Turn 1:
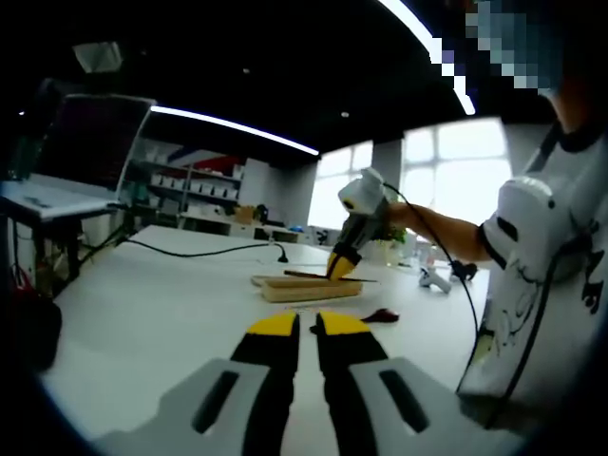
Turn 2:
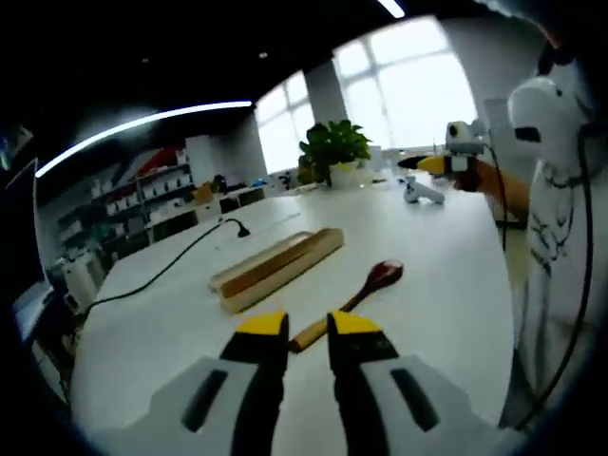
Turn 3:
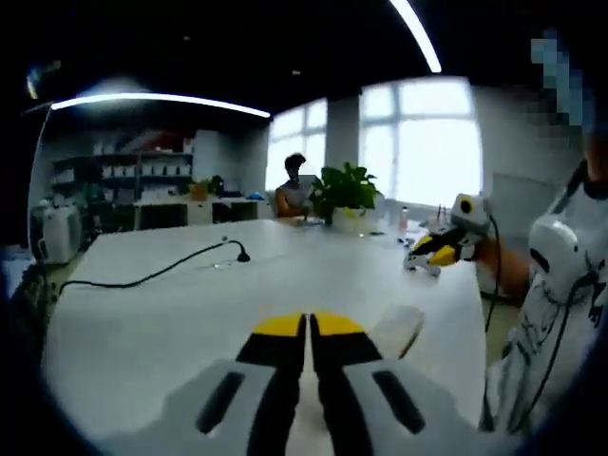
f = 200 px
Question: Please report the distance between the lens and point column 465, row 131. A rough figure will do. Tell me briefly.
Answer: Close to 1.6 m.

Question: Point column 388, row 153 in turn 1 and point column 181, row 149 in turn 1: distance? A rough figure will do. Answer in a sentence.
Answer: It comes to 4.8 m.

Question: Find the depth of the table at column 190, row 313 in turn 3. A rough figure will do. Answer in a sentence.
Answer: The camera is 0.3 m from the table at column 190, row 313 in turn 3.

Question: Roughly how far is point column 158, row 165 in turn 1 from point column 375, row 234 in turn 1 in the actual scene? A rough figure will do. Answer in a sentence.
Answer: My estimate is 5.3 m.

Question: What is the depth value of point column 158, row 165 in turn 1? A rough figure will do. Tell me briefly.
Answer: Somewhere near 3.7 m.

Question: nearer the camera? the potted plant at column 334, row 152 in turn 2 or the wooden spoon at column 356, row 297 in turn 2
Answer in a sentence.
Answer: The wooden spoon is closer.

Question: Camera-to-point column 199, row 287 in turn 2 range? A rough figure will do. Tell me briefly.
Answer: Around 0.3 m.

